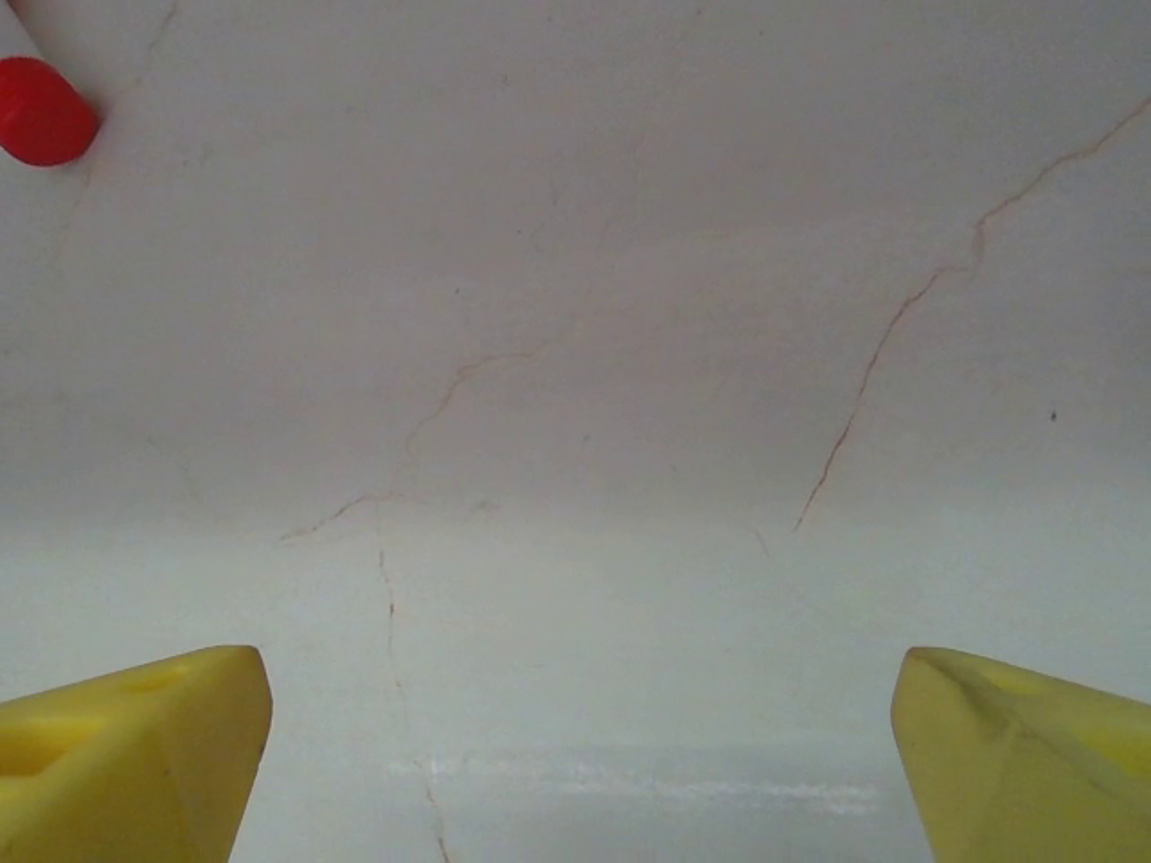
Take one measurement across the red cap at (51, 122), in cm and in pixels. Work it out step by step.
Physical span ≈ 3.2 cm
Edge pixels: (51, 65), (51, 166)
Span in the image = 166 - 65 = 101 px
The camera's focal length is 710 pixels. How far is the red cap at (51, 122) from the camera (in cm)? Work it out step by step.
Depth = focal length · physical span / span in the image = 710 · 3.2 / 101 = 22.5 cm
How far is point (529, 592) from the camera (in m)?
0.20
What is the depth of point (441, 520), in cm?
21.1
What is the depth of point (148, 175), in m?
0.24
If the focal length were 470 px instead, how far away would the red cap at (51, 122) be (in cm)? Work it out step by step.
Depth = focal length · physical span / span in the image = 470 · 3.2 / 101 = 14.9 cm
